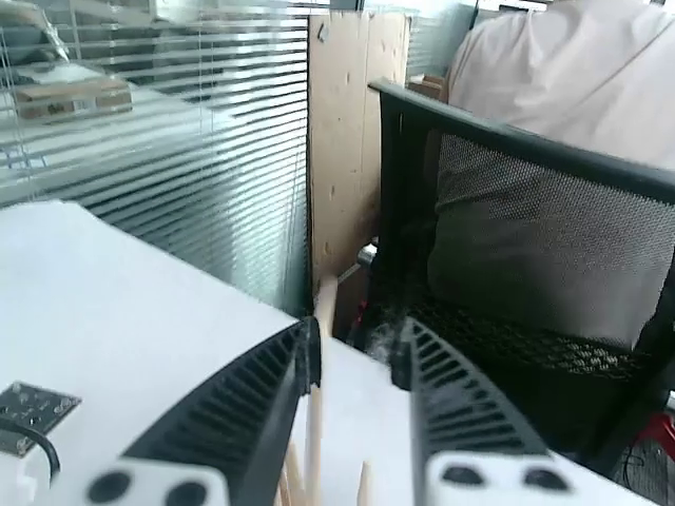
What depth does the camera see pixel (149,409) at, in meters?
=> 0.384 meters
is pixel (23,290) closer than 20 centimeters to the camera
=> no
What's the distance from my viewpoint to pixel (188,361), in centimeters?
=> 42.7 centimeters
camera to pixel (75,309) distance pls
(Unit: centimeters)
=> 46.5 centimeters
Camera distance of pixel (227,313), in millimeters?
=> 482 millimeters
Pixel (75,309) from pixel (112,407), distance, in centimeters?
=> 12.9 centimeters
